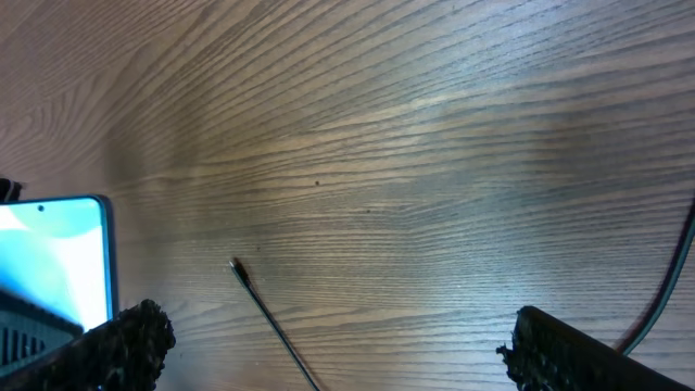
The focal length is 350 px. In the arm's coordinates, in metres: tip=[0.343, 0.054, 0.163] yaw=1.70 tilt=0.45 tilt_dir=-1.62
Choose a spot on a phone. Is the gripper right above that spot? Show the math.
Phone: pixel (57, 231)
Where the gripper would land: (453, 166)
Error right in the picture ≈ -0.181 m
Error up in the picture ≈ -0.021 m
Picture right, in the arm's axes = (cos(yaw), sin(yaw)) = (cos(1.70), sin(1.70)) = (-0.129, 0.992)
Picture up, in the arm's axes = (-sin(yaw), cos(yaw)) = (-0.992, -0.129)
Move = error right * picture right + error up * picture up = -0.181 * (-0.129, 0.992) + (-0.021) * (-0.992, -0.129) = (0.044, -0.177) m
New position = tip + move = (0.343, 0.054) + (0.044, -0.177) = (0.387, -0.123) m
Length of the move = sqrt(0.044^2 + (-0.177)^2) = 0.182 m
Lined up (within 0.02 m)? 0.182 >= 0.02, so no
